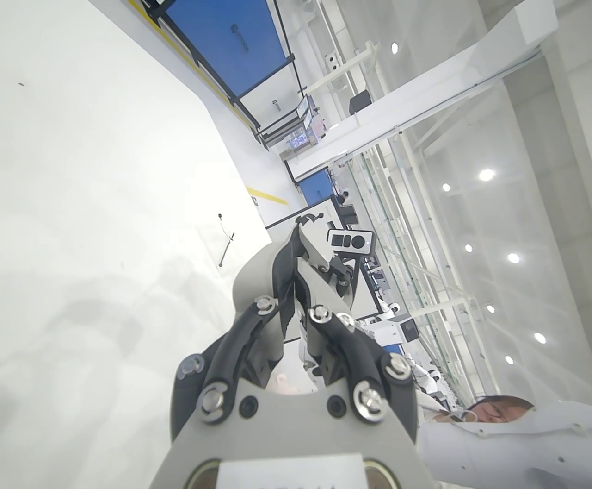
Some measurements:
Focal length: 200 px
the spot at (391, 112) depth	2.8 meters
depth at the spot at (391, 47)	3.5 meters
the spot at (406, 245)/the spot at (255, 400) closer to camera	the spot at (255, 400)
distance between the spot at (391, 47) and the spot at (474, 216)	3.2 meters
the spot at (285, 86) range from camera	2.2 meters
measured depth of the spot at (431, 59)	3.0 meters
distance camera to the spot at (474, 216)	3.4 meters
the spot at (406, 245) ↔ the spot at (391, 112) distance	2.5 meters
